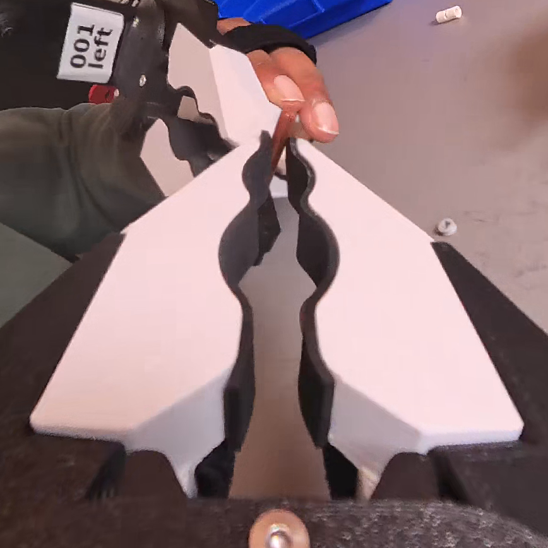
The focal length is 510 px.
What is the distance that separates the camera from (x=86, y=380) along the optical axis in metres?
0.07

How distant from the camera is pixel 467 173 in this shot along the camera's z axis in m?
0.24

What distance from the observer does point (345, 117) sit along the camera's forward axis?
353 mm

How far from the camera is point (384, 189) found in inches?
10.91

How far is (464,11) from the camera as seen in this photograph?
32.8 cm

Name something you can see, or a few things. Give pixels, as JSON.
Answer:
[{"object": "brown axle", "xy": [281, 139]}]

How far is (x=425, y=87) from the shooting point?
30.8 cm

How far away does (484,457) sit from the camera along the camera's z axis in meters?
0.07

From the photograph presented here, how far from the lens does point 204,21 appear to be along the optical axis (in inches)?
7.47
